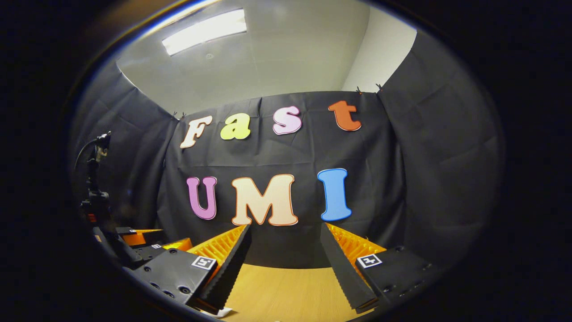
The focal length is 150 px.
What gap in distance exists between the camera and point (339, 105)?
2.880 ft

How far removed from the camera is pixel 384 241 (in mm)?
554

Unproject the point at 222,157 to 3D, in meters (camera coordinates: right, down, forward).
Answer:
(-0.413, -0.050, 0.851)

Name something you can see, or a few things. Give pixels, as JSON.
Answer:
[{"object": "cable", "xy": [80, 153]}]

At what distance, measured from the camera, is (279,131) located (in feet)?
2.874

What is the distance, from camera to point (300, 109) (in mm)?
917

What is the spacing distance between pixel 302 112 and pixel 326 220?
76.9cm

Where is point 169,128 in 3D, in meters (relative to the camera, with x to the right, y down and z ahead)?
(-1.148, -0.405, 1.002)

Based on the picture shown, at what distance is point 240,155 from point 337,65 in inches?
92.64

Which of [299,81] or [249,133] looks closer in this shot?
[249,133]

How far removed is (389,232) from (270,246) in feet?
2.245

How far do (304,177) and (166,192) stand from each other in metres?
1.073

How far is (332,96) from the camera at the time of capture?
92.6 centimetres

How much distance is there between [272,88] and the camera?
2.340 metres

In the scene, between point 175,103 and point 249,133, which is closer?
point 249,133

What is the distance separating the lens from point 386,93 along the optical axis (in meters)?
0.738

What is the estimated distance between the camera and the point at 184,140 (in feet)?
3.175

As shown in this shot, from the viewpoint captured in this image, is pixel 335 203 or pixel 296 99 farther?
pixel 296 99
